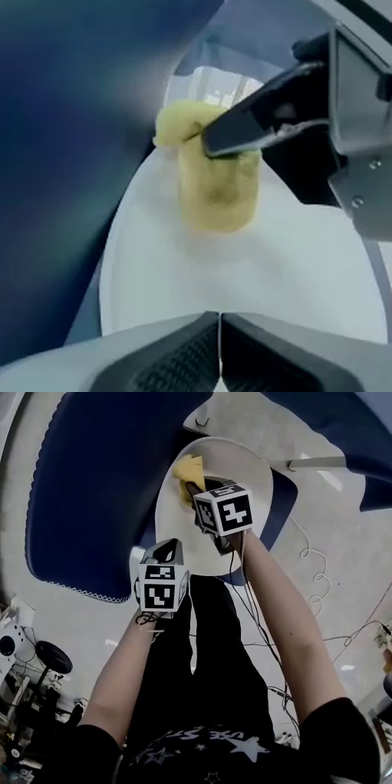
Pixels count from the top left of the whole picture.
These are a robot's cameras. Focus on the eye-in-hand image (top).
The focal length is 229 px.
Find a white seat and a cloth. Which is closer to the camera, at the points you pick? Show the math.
White seat: at (250, 273), depth ≈ 21.3 cm
Cloth: at (219, 172), depth ≈ 17.9 cm
Comparison: 17.9 < 21.3
Closer: cloth
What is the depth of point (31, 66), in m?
0.08
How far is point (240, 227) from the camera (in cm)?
19.2
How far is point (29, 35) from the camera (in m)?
0.07
